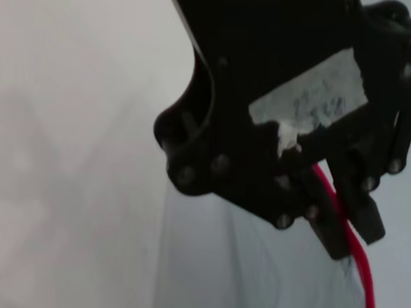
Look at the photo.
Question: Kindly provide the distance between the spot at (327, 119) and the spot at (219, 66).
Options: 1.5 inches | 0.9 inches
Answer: 0.9 inches

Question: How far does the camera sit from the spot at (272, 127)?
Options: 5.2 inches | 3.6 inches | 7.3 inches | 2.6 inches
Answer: 3.6 inches

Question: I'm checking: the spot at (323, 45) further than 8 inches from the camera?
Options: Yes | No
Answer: No

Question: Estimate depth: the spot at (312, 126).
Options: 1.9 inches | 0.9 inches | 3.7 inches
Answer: 3.7 inches

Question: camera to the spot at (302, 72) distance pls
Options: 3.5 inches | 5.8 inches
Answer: 3.5 inches

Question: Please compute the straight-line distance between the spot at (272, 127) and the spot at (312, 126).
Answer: 0.3 inches.

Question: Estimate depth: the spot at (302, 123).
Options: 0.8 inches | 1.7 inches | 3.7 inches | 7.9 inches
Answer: 3.7 inches

